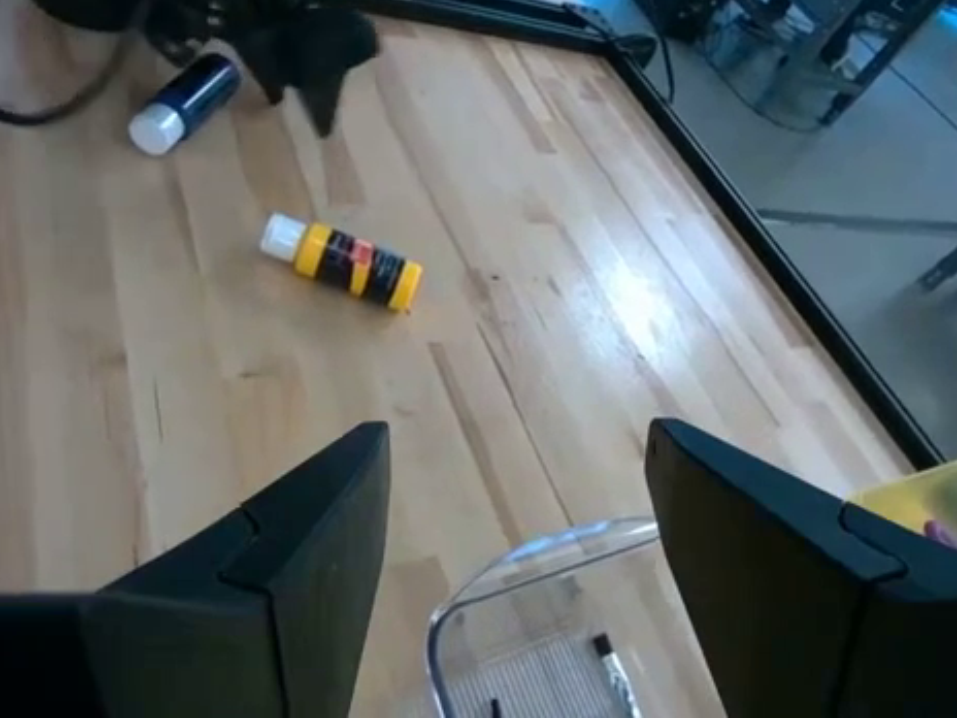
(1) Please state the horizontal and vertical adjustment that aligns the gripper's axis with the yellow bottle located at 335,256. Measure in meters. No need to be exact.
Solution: left: 0.10, then down: 0.04
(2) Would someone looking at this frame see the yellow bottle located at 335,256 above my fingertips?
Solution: Yep.
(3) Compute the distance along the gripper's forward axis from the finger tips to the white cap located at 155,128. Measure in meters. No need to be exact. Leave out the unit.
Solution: 0.36
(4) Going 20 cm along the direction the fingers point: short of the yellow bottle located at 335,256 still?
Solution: Yep.
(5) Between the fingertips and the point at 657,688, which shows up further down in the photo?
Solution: The point at 657,688.
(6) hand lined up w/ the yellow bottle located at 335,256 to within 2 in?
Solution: Nope.
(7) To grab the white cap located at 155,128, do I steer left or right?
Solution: left
